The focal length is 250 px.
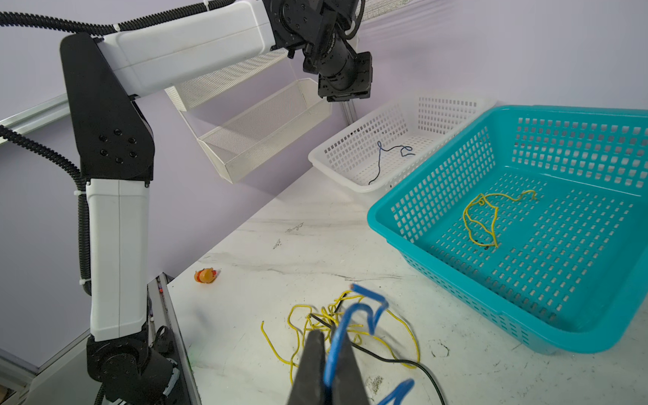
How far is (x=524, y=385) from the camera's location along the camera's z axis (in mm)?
261

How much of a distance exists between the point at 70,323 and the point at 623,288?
2.976 feet

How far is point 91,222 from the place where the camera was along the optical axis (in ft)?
0.920

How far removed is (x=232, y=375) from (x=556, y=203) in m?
0.554

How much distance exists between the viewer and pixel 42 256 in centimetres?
51.9

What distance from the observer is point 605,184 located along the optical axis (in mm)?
378

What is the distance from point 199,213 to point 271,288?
1.078ft

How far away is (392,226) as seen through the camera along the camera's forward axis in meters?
0.395

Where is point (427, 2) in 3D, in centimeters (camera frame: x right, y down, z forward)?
(21.8, -39.8, 53.0)

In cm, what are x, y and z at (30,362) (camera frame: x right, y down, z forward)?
(-62.7, 31.9, 55.1)

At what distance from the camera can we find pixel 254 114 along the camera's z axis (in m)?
0.669

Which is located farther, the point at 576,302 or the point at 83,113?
the point at 576,302

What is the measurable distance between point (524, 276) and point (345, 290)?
0.806ft

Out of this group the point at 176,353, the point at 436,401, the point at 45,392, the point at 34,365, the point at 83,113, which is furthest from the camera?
the point at 34,365

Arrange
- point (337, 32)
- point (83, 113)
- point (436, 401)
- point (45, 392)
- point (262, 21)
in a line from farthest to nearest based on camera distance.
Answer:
1. point (45, 392)
2. point (337, 32)
3. point (262, 21)
4. point (436, 401)
5. point (83, 113)

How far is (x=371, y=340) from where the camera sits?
1.148 feet

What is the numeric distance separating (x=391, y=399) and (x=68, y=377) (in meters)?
0.626

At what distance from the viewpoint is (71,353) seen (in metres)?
0.558

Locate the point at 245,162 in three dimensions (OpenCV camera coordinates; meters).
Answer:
(-0.173, -0.084, 0.562)

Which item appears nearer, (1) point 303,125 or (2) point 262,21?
(2) point 262,21

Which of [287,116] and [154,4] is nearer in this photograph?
[154,4]

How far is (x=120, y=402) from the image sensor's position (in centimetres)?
41.9

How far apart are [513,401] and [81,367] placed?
0.732 meters
